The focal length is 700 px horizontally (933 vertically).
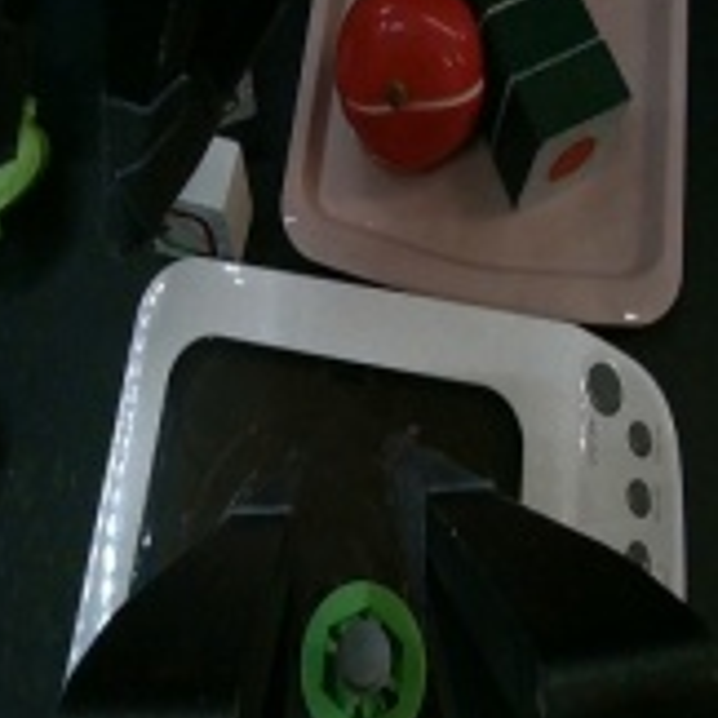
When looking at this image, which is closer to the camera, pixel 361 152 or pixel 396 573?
pixel 396 573

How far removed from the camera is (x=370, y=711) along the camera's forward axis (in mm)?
185

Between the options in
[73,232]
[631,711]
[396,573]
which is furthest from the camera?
[73,232]

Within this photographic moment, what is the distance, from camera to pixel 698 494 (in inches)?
9.54

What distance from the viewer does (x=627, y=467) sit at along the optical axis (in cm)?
22.1

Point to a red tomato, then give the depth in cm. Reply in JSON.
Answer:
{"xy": [414, 64], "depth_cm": 24.1}

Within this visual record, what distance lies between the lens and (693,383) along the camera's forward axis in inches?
9.95

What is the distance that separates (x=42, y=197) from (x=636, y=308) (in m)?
0.231

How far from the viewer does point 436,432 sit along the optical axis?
219 mm

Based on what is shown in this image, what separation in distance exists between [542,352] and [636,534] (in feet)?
0.166

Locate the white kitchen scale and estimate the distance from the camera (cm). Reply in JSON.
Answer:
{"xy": [613, 463], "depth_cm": 22.0}

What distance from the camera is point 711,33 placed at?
0.292 meters

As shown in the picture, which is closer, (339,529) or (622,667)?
(622,667)

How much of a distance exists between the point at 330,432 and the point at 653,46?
186 mm

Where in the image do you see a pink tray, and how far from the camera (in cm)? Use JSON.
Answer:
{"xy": [653, 152], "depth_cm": 27.5}

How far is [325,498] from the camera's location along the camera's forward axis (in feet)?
0.702

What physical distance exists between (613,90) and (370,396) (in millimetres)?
118

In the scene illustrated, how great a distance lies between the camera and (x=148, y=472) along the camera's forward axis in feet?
0.707

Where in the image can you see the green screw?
(361,667)

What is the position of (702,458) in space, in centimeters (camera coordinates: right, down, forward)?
(12.0, 2.6, 24.5)

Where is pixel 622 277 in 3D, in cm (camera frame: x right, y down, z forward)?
(9.8, -2.3, 26.1)
